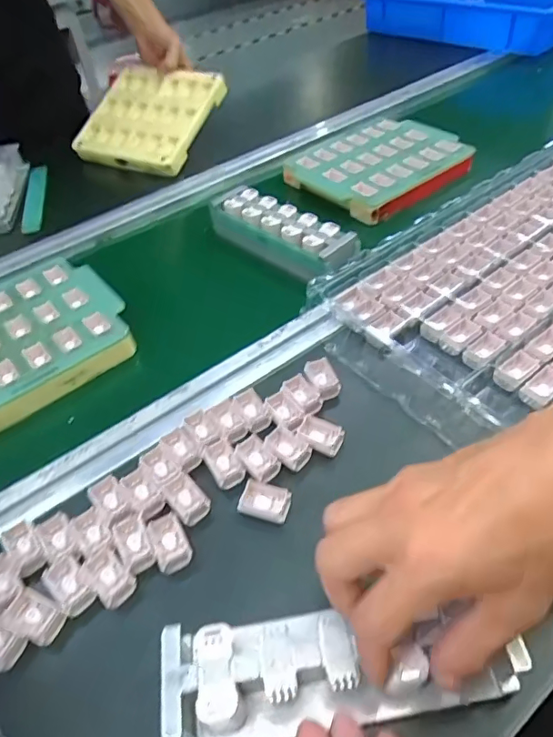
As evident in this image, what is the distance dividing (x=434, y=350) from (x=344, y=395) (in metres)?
0.096

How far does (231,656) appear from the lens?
270 millimetres

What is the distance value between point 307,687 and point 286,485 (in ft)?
0.438

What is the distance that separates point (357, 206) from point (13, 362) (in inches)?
17.21

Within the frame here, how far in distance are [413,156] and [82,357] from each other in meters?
0.503

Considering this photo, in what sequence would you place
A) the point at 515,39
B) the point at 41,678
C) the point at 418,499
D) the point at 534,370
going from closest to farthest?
the point at 418,499
the point at 41,678
the point at 534,370
the point at 515,39

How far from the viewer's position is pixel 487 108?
100.8cm

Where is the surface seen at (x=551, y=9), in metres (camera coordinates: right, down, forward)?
(0.490, -0.639, 0.905)

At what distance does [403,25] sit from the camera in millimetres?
1077

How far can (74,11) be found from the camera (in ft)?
6.674

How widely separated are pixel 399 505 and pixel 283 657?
0.106m

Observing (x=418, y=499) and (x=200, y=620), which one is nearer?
(x=418, y=499)

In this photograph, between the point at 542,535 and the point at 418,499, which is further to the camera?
the point at 418,499

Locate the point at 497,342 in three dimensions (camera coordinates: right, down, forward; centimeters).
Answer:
(19.7, -2.3, 45.3)

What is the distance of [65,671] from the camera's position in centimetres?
31.0

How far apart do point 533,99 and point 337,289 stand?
82.0 centimetres

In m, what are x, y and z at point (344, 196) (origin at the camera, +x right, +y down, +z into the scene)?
(0.086, -0.218, 0.642)

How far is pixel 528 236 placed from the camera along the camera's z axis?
54.3 centimetres

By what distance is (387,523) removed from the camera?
24.1 centimetres

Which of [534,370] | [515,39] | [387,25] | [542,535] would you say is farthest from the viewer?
[387,25]

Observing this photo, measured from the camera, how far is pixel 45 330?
0.514 m

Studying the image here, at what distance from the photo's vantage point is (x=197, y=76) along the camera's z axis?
787 millimetres

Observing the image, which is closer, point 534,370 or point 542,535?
point 542,535
